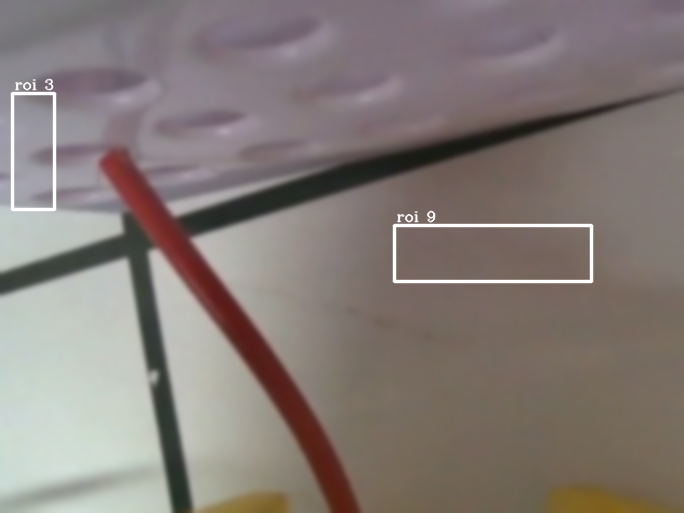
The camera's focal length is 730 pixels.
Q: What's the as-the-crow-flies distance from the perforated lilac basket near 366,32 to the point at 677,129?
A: 5.4 cm
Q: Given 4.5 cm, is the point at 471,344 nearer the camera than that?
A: no
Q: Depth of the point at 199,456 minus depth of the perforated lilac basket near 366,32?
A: 6.1 cm
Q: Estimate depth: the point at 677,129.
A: 8.9 cm
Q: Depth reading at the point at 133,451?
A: 11.9 cm
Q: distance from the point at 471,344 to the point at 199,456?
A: 4.7 cm
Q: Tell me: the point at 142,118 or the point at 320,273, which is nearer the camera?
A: the point at 142,118
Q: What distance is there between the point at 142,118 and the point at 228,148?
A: 1.6 cm
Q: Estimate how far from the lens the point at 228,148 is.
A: 8.3 cm
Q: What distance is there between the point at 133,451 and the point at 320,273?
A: 4.4 cm
